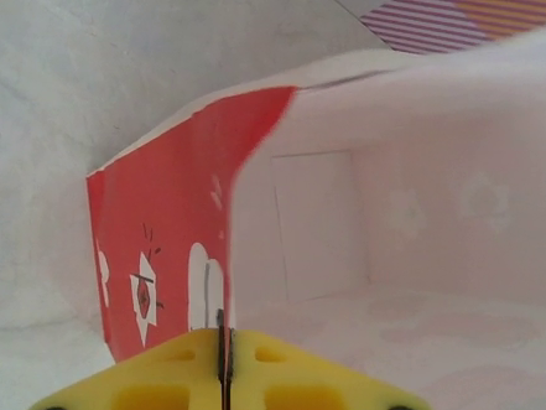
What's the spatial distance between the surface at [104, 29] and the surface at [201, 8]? The distance is about 74 mm.
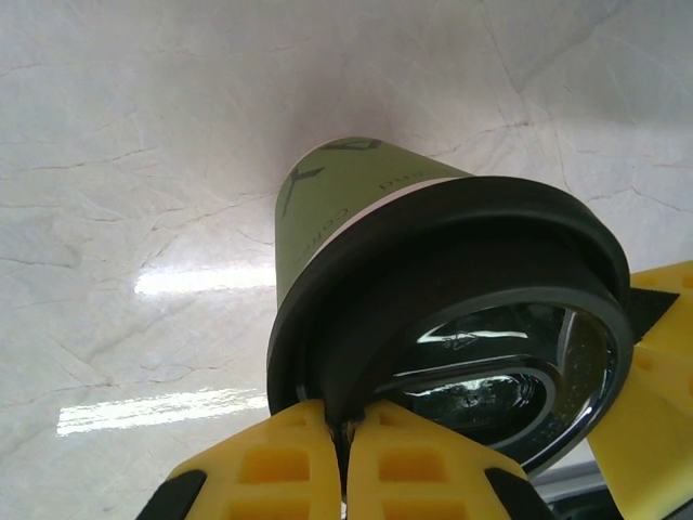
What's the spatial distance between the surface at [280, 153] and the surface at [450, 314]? The distance is about 122 mm.
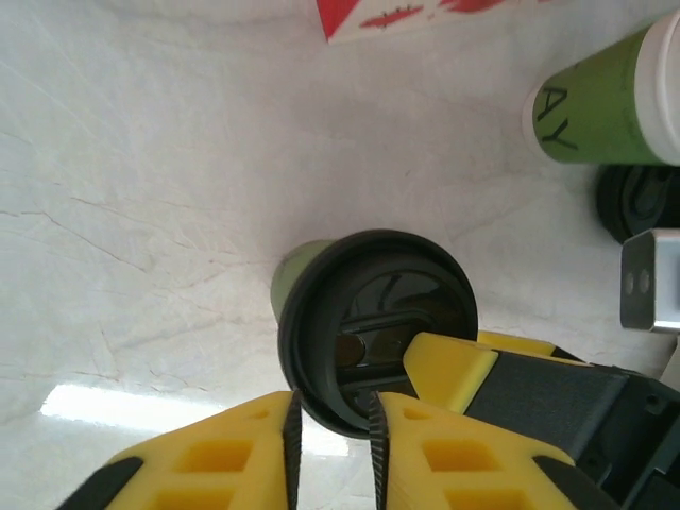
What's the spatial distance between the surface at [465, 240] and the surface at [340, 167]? The distance is about 110 mm.
